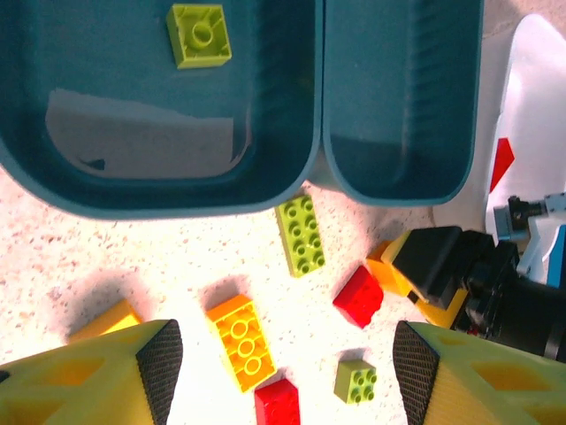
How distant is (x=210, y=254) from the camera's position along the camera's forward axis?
252 millimetres

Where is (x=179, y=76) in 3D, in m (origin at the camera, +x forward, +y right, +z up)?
(0.228, -0.069, 0.090)

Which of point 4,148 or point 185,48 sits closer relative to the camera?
point 4,148

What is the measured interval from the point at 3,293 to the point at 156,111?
0.14m

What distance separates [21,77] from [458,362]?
22.6 centimetres

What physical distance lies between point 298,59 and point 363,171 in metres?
0.13

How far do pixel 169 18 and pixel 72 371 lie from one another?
0.690ft

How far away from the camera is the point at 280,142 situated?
23.6 centimetres

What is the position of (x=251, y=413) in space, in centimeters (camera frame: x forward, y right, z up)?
(28.1, -2.6, -16.5)

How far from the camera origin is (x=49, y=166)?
0.19 meters

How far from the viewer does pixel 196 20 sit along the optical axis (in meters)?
0.21

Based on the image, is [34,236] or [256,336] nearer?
[34,236]

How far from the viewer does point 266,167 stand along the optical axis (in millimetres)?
239

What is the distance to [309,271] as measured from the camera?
28.1cm

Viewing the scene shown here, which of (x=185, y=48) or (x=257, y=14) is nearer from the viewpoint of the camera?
(x=185, y=48)

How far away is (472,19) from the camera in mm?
292

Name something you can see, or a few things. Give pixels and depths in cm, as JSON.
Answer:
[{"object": "red lego", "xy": [501, 162], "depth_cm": 39.2}, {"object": "red brick", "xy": [358, 296], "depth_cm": 30.7}]

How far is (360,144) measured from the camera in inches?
12.31
